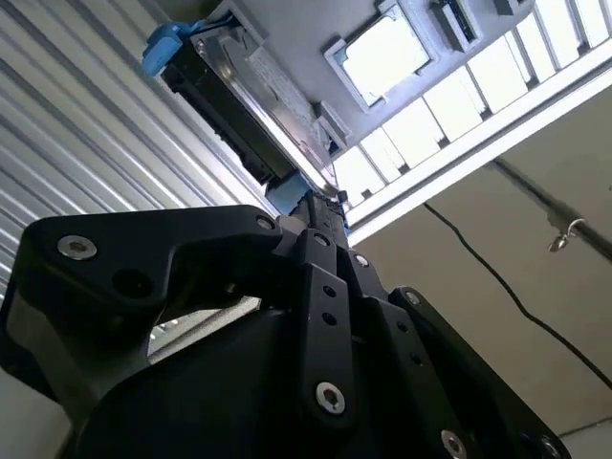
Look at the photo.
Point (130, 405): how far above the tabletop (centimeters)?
Roughly 28.1 centimeters.
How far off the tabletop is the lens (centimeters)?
Roughly 31.3 centimeters.
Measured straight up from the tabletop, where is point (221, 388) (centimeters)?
Roughly 27.4 centimeters.
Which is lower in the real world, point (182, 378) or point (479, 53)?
Point (479, 53).
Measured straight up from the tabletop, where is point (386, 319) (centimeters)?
Roughly 24.9 centimeters.
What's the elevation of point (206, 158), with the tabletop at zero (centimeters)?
Roughly 0.0 centimeters.
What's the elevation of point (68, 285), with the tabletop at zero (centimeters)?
Roughly 26.5 centimeters.
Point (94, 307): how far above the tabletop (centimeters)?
Roughly 26.7 centimeters.
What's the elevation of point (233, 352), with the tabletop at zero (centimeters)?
Roughly 26.6 centimeters.
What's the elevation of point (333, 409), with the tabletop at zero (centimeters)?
Roughly 27.8 centimeters.
